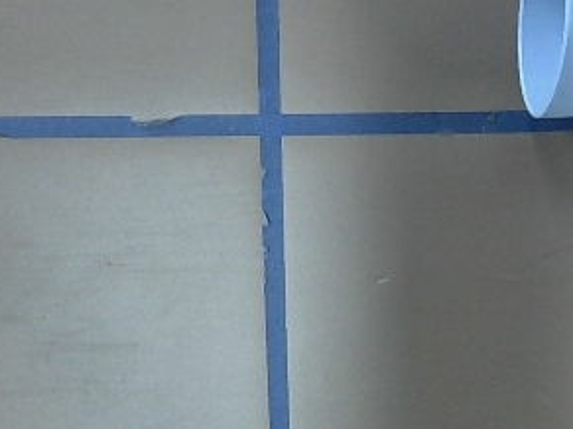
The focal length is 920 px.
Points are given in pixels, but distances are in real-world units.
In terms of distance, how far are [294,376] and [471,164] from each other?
0.132 meters

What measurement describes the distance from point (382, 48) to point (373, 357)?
0.144 meters

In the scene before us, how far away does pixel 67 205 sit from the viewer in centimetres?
44.0

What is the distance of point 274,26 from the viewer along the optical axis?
416mm

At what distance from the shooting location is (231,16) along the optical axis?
41.7 cm

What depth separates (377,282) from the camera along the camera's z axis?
429 millimetres

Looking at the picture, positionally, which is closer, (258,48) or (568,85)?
(568,85)

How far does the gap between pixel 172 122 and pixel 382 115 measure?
9.6 centimetres

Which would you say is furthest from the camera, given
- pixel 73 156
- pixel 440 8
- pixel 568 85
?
pixel 73 156

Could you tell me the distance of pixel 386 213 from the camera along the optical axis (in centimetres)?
42.4

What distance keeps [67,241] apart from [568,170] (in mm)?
234

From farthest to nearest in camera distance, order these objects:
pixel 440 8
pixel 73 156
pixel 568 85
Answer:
pixel 73 156
pixel 440 8
pixel 568 85

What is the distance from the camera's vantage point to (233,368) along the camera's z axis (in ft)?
1.459

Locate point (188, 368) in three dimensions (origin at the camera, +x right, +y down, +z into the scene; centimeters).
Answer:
(-4.7, 7.5, 44.7)

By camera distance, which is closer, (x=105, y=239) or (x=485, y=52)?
(x=485, y=52)

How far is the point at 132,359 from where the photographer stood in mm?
450

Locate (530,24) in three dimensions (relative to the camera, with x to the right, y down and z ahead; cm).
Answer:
(10.5, -8.2, 39.4)

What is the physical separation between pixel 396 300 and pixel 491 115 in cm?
9.6

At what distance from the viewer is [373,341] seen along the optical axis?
0.434 m

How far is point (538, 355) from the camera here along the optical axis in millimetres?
426

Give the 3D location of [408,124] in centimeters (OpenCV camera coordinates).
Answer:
(5.5, -4.0, 41.6)

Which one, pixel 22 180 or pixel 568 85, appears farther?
pixel 22 180

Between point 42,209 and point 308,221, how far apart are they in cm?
12.4
